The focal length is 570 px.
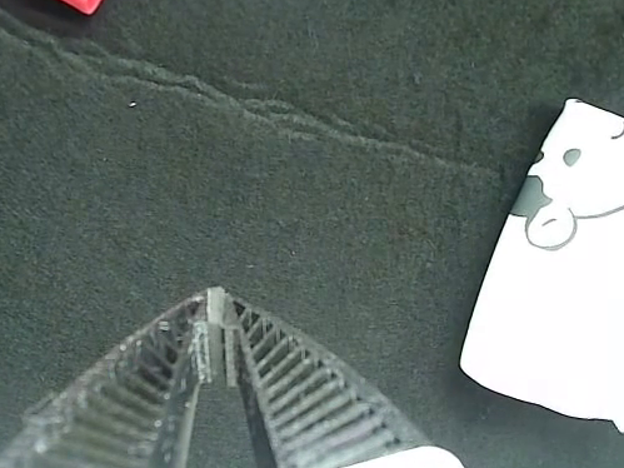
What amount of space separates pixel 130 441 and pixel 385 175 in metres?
0.22

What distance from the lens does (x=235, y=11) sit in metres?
0.28

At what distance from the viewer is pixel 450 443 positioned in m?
0.30

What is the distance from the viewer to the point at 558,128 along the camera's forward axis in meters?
0.28

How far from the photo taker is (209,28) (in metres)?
0.28

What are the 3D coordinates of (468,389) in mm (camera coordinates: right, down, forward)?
(79, 79, 295)

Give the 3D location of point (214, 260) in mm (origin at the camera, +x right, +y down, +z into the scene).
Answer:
(-49, 14, 284)

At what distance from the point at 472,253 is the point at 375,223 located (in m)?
0.05

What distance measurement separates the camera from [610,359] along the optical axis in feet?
0.93

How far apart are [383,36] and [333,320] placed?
14.3cm

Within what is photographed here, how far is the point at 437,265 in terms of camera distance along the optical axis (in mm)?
293

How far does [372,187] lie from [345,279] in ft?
0.16

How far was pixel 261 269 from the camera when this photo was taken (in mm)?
285

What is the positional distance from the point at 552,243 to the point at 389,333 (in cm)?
8.9

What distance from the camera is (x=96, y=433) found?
8.6cm

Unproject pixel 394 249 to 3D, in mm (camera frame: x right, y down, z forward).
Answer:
(42, 8, 292)

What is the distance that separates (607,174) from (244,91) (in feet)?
0.58

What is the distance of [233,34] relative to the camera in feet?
0.91
